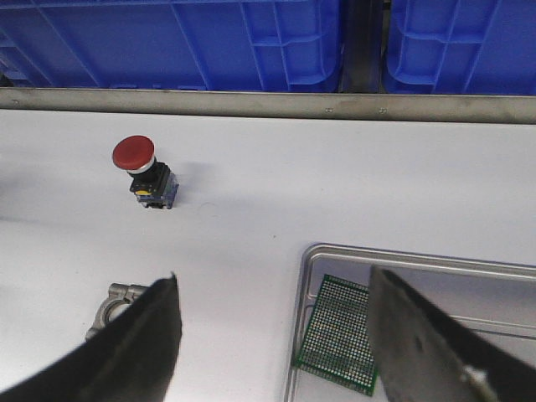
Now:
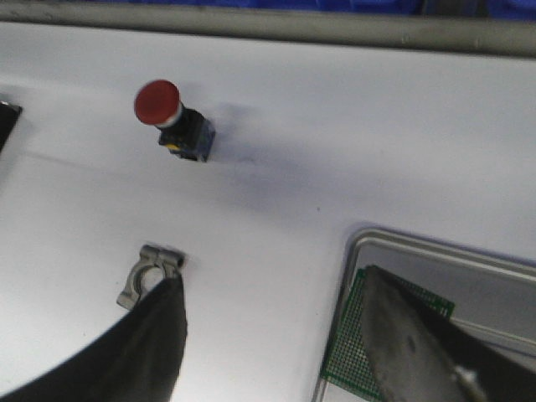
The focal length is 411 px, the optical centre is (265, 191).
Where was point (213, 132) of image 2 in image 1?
[176, 184]
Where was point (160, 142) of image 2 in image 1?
[131, 189]
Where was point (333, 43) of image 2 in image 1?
[274, 116]
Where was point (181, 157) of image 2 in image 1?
[147, 206]
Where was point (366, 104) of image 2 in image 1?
[304, 156]
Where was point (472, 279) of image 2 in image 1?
[404, 276]
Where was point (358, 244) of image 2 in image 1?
[311, 260]
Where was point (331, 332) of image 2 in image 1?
[296, 334]
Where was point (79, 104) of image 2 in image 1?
[46, 171]
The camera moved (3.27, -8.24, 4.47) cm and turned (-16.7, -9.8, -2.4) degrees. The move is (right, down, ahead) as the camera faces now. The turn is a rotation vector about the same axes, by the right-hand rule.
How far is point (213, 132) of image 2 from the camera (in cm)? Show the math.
Same point in image 1: (176, 184)
Lens distortion: small
Without the rotation = (176, 184) rotated by (16.7, 9.8, 2.4) degrees = (248, 59)
Shift in y = 59 − 132 = -73 px
Pixels from centre = 59 − 191 = -132 px
Depth = (focal length × move down − pixels from centre × move ahead) ÷ shift = (411 × (-8.24) − (-132) × 4.47) ÷ (-73) = (-3386.64 − (-590.04)) ÷ (-73) = -2796.6 ÷ (-73) = 38.3 cm
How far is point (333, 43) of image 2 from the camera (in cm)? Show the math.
Same point in image 1: (274, 116)
Lens distortion: small
Without the rotation = (274, 116) rotated by (16.7, 9.8, 2.4) degrees = (357, -20)
Shift in y = -20 − 43 = -63 px
Pixels from centre = -20 − 191 = -211 px
Depth = (focal length × move down − pixels from centre × move ahead) ÷ shift = (411 × (-8.24) − (-211) × 4.47) ÷ (-63) = (-3386.64 − (-943.17)) ÷ (-63) = -2443.47 ÷ (-63) = 38.8 cm
